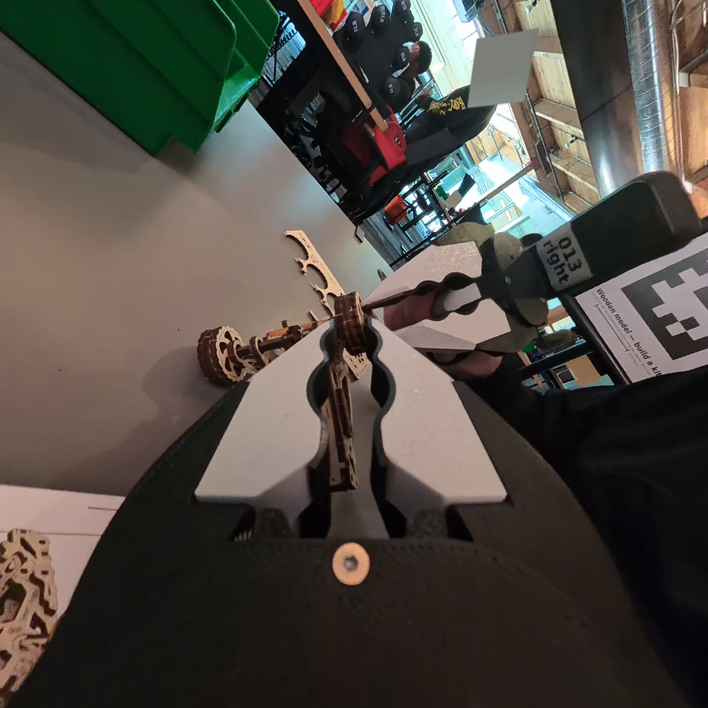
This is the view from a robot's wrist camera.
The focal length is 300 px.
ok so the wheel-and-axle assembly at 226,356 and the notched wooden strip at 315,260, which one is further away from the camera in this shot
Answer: The notched wooden strip.
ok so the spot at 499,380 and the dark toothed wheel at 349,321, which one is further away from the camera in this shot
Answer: The spot at 499,380.
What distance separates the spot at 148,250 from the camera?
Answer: Roughly 0.179 m.
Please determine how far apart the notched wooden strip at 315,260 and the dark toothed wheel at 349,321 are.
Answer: Roughly 0.219 m.
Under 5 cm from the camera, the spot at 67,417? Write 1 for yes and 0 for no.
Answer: 0
